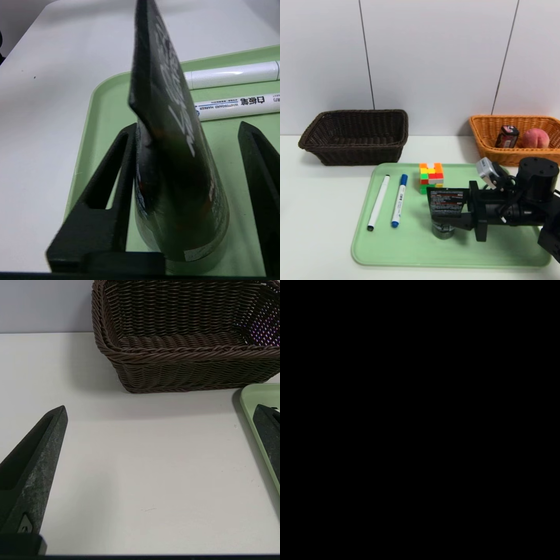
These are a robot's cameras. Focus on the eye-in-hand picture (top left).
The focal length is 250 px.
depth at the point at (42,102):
29 cm
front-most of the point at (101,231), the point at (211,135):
The point at (101,231)
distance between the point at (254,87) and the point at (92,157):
17 cm
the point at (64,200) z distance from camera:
19 cm
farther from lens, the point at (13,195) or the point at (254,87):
The point at (254,87)
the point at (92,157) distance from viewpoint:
21 cm
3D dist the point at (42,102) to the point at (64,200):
14 cm
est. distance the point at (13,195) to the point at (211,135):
16 cm
